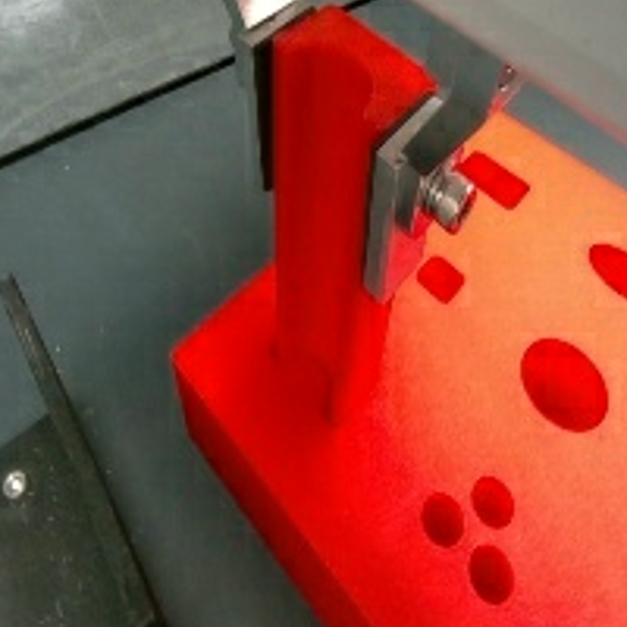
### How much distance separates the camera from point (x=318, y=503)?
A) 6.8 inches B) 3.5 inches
A) 6.8 inches

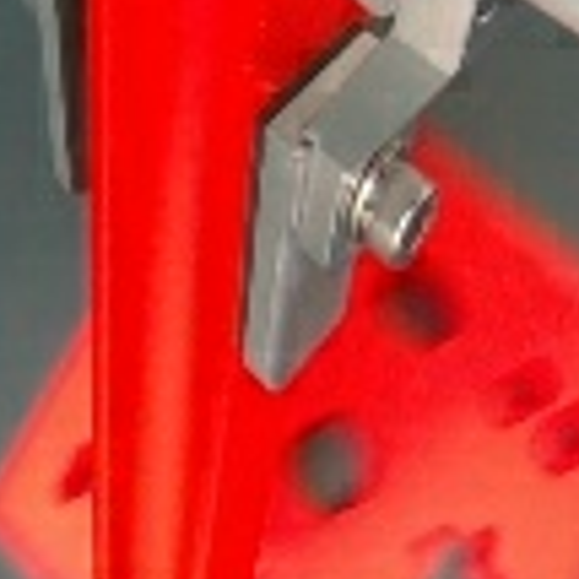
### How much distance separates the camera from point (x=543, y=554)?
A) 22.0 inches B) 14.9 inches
B) 14.9 inches

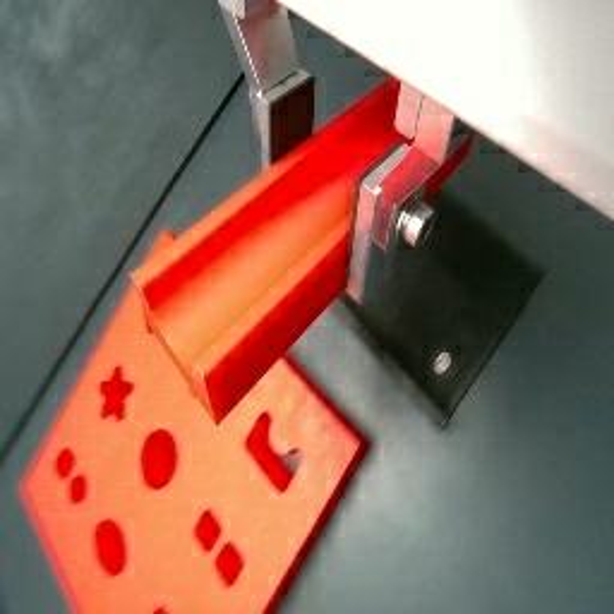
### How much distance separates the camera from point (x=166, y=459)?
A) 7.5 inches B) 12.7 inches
B) 12.7 inches

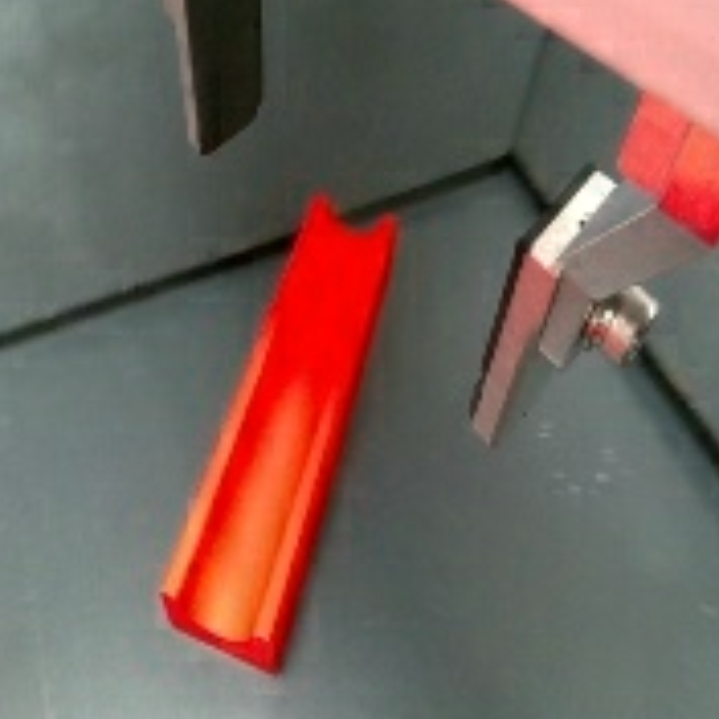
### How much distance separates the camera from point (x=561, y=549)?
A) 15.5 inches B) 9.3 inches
B) 9.3 inches

